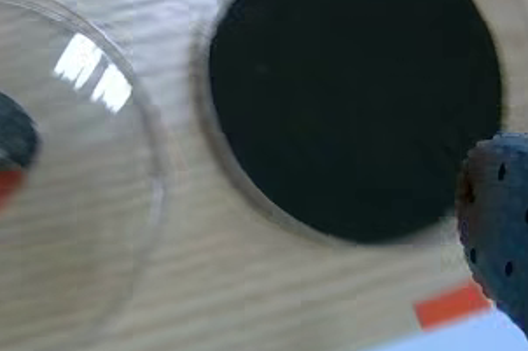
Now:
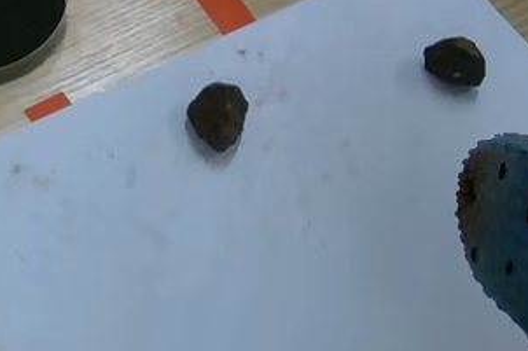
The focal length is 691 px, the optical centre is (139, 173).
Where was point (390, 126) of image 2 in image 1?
out of view
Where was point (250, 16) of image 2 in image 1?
out of view
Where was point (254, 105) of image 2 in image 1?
out of view
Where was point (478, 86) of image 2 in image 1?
out of view
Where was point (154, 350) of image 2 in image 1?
out of view
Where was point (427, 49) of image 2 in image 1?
out of view
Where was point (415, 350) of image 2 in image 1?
out of view
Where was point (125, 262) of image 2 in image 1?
out of view
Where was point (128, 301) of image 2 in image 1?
out of view
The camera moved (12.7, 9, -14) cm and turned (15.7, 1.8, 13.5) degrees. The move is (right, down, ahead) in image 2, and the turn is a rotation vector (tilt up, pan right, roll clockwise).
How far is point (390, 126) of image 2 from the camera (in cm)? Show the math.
In image 1: out of view, so can't triangulate
Estimated depth ≈ 30.8 cm
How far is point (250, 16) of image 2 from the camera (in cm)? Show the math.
In image 1: out of view, so can't triangulate
Estimated depth ≈ 33.0 cm
